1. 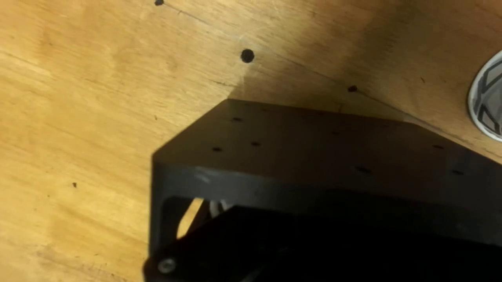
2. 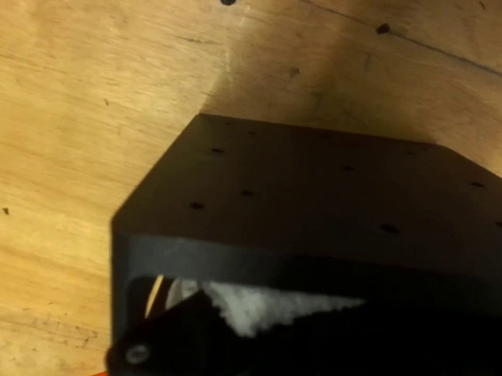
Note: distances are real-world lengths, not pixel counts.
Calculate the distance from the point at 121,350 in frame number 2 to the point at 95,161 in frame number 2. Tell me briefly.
Straight line: 15.5 cm.
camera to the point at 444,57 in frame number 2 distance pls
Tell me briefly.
Looks like 19.4 cm.
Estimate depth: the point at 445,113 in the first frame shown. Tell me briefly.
It's 20.3 cm away.
